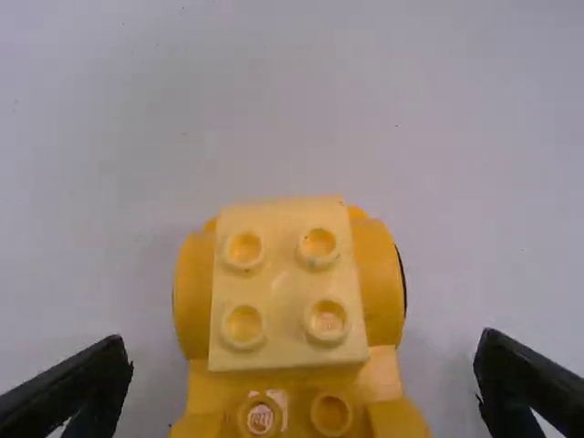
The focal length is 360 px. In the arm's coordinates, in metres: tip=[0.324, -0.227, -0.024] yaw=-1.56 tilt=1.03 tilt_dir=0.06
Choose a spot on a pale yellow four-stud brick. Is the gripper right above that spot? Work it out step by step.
Pale yellow four-stud brick: at (285, 285)
Spot straight below the gripper: (301, 351)
Error right in the image ≈ -0.002 m
Error up in the image ≈ 0.009 m
Image right, in the arm's axes = (cos(yaw), sin(yaw)) = (cos(-1.56), sin(-1.56)) = (0.011, -1.000)
Image up, in the arm's axes = (-sin(yaw), cos(yaw)) = (1.000, 0.011)
Move = error right * image right + error up * image up = -0.002 * (0.011, -1.000) + 0.009 * (1.000, 0.011) = (0.009, 0.002) m
Goal = tip + move = (0.324, -0.227) + (0.009, 0.002) = (0.333, -0.225) m
Distance to move = sqrt(0.009^2 + 0.002^2) = 0.009 m
Lined up (within 0.02 m)? 0.009 < 0.02, so yes
